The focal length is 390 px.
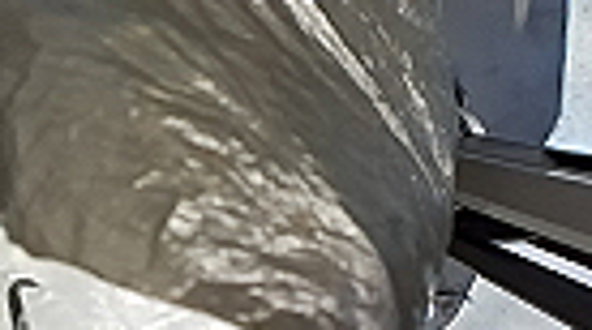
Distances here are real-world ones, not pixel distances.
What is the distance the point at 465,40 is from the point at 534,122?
164 mm

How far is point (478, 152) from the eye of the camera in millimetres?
231

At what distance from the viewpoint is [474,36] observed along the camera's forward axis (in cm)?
50.1

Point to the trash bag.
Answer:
(233,173)

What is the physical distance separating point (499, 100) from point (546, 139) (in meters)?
0.105

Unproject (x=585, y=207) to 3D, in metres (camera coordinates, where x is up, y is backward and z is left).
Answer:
(-0.020, -0.188, -0.136)

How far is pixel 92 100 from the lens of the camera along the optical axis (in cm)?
10.1

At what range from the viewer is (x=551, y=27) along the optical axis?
0.547 metres

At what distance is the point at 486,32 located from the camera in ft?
1.666

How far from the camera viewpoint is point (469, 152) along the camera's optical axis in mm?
232

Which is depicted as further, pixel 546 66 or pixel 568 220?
pixel 546 66

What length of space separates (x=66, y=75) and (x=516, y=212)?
0.707 ft

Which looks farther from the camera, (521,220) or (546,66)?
(546,66)

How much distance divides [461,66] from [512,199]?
330 mm

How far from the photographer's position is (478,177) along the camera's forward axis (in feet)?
0.737

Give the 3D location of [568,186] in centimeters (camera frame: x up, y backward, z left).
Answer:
(-1.0, -19.3, -13.2)

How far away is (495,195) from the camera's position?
0.719ft
